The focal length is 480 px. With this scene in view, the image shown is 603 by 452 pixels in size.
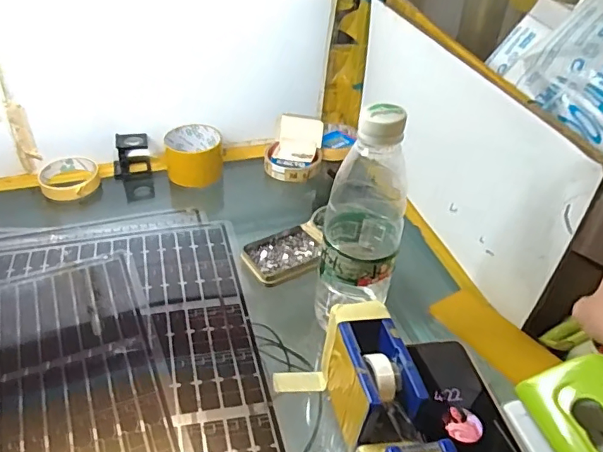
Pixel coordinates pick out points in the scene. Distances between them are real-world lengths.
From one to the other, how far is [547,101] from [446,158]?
0.126 m

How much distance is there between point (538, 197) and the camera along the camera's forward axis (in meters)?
0.448

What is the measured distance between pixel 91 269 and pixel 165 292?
0.313 ft

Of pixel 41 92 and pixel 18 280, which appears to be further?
pixel 41 92

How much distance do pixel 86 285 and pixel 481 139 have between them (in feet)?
1.437

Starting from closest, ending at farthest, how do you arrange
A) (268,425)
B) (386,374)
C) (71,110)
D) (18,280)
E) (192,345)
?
(386,374) → (268,425) → (192,345) → (18,280) → (71,110)

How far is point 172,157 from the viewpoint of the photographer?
669 mm

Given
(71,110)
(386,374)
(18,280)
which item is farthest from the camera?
(71,110)

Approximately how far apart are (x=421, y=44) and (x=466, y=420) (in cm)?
40.2

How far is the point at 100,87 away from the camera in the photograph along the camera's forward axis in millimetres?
725

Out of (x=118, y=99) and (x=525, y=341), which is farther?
(x=118, y=99)

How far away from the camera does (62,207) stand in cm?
68.6

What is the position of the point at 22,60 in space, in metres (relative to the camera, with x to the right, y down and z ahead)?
(-0.368, -0.219, 0.596)

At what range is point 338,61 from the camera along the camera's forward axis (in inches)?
30.06

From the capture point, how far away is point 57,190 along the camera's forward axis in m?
0.632

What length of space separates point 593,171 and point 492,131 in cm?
12.4

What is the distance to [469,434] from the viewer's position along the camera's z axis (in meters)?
0.402

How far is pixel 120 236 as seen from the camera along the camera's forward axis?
571 mm

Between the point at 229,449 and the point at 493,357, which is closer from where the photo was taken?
the point at 229,449

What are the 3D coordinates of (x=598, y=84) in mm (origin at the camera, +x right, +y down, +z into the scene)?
(237, -114, 447)

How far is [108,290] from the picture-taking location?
1.625 feet

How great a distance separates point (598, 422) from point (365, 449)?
7.36 inches

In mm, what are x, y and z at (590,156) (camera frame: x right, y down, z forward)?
(209, -50, 400)
